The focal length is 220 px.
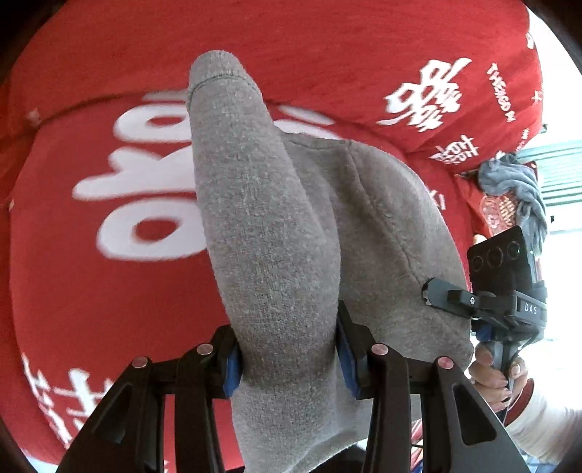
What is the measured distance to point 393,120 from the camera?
1.015 ft

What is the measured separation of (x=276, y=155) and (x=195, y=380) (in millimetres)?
100

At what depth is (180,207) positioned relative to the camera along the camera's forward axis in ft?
0.645

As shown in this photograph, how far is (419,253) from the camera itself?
0.534 ft

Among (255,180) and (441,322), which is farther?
(441,322)

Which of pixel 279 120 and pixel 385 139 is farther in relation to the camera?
pixel 385 139

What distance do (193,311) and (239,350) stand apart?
0.114m

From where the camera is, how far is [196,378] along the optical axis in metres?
0.062

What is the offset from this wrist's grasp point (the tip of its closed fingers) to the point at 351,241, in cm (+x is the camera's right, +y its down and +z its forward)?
(4.2, -3.9, 2.0)

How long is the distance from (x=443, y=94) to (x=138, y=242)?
47.8 cm

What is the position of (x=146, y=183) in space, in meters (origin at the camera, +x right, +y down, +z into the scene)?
(-0.145, -0.064, 0.183)

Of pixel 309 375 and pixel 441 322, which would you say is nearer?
pixel 309 375

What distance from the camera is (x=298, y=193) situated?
0.102m

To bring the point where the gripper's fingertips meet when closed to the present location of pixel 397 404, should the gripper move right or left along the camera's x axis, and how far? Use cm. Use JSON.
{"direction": "right", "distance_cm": 3.2}

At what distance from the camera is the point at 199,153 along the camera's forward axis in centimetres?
9.7

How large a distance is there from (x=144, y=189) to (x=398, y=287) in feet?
0.794

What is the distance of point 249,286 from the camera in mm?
91

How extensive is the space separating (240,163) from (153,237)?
138 mm

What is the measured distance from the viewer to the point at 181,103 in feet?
0.713

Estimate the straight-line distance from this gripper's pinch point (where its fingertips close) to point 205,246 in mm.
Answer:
114

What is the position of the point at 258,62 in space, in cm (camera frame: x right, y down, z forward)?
(-3.4, -19.3, 17.4)

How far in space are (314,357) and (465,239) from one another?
2.374ft

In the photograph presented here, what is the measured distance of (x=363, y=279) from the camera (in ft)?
0.476

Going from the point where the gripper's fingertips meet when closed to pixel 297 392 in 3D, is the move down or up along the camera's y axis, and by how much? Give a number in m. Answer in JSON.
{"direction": "down", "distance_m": 0.037}

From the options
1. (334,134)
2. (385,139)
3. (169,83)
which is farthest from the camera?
(385,139)

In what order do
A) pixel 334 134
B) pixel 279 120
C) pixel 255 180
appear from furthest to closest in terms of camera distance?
pixel 334 134 > pixel 279 120 > pixel 255 180

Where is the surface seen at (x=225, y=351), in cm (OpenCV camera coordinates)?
(-2.7, 4.3, 8.3)
